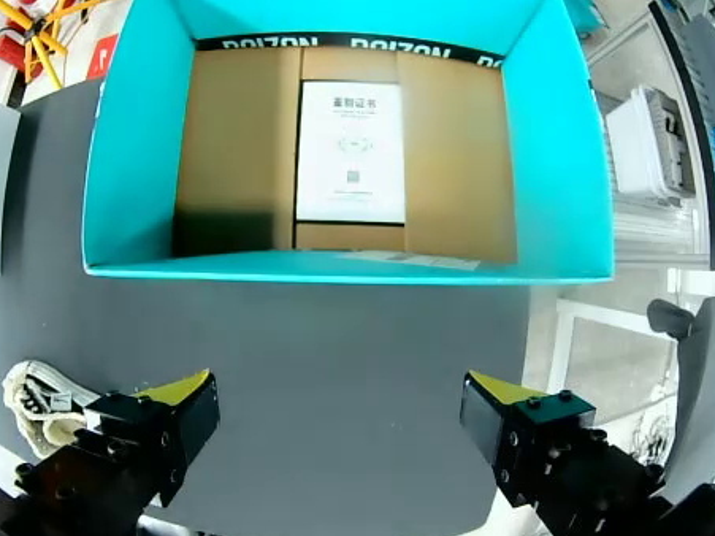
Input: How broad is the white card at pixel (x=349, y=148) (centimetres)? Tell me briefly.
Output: 11.3 centimeters
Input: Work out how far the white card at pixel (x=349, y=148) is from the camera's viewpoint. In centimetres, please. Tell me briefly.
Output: 34.7 centimeters.
